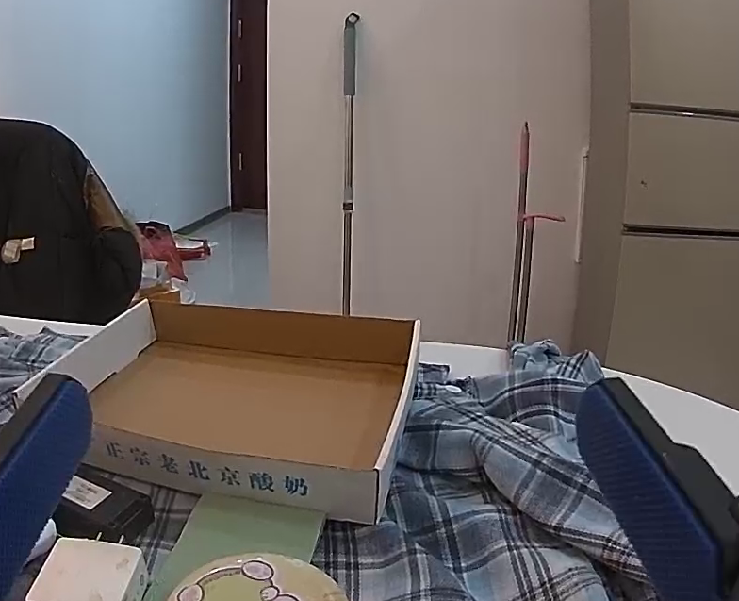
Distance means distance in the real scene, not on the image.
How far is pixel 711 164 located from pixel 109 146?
9.331 feet

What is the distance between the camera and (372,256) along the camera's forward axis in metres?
1.736

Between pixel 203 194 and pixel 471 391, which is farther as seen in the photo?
pixel 203 194

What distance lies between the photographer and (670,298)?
3.783 feet

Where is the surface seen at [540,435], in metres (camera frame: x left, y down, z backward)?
(-0.110, 0.089, -0.356)

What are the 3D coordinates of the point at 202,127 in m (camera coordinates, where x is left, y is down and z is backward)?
(1.209, -1.231, -3.931)

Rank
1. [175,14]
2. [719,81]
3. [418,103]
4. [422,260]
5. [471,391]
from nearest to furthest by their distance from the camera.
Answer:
[471,391], [719,81], [418,103], [422,260], [175,14]

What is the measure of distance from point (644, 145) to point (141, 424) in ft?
3.512

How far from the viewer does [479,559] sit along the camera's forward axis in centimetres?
27.9

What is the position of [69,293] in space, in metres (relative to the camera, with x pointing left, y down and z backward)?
(0.802, 0.003, -1.412)

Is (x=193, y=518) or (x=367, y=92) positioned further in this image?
(x=367, y=92)

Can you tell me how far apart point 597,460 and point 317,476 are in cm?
21.0

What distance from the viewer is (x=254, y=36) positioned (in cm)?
411.3

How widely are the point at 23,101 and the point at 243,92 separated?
7.794ft

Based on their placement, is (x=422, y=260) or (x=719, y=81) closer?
(x=719, y=81)

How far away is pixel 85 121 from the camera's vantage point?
2.590 m

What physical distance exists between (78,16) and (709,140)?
9.005 ft

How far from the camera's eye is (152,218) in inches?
133.77

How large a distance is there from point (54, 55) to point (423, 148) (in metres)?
1.872

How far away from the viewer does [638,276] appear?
1.154m

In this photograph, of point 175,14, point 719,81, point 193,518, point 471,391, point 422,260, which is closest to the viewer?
point 193,518

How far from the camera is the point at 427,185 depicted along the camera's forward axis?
1.645 metres

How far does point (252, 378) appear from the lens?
446 millimetres
